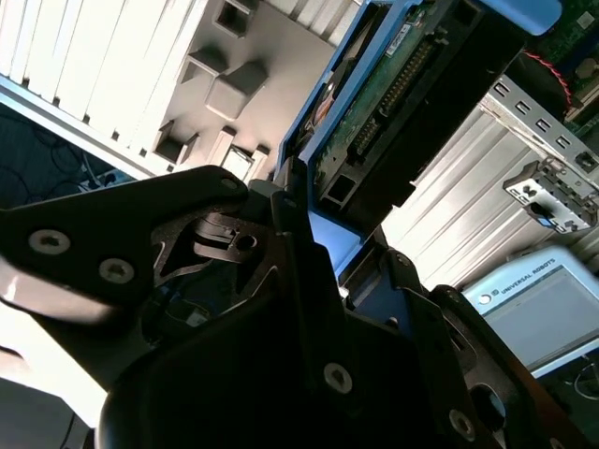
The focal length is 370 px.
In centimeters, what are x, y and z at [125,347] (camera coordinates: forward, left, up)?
(6.7, 3.2, -2.3)

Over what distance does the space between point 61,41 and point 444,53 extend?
478 mm

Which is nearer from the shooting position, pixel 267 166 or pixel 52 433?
pixel 267 166

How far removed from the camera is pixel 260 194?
0.398 feet

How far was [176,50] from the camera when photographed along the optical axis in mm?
423

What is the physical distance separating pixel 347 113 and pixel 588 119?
40.9cm

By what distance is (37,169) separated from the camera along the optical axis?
1429 mm

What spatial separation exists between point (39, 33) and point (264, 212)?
0.473 meters

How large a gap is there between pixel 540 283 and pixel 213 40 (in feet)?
1.733

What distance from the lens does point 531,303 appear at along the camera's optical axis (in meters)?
0.529

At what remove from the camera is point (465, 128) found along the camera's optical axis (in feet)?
1.469

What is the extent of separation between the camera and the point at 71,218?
73 millimetres

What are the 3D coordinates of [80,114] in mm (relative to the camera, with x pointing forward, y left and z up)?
(467, 277, 137)

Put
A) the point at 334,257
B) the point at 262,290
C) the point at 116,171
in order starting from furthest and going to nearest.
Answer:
the point at 116,171 → the point at 334,257 → the point at 262,290

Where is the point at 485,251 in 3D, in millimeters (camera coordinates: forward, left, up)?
(530, -270, -42)

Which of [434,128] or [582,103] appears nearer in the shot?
[434,128]

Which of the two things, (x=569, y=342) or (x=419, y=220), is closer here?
(x=419, y=220)

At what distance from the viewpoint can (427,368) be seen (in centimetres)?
8.1

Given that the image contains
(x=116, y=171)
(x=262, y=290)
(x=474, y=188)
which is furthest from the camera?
(x=116, y=171)

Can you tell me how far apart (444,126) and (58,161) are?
1623mm

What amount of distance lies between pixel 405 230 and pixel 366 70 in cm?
41.2

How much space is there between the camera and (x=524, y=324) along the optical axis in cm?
55.0

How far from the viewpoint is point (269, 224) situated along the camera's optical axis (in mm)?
110
